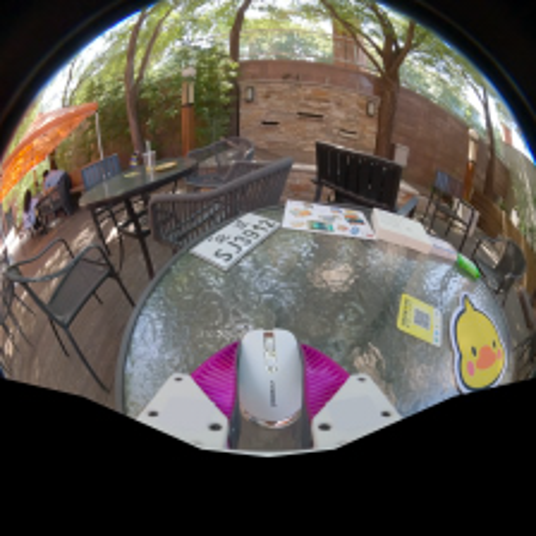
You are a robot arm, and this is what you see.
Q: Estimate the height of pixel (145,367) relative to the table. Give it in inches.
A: about 0.0 inches
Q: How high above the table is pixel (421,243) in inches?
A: about 0.8 inches
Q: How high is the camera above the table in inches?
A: about 8.3 inches
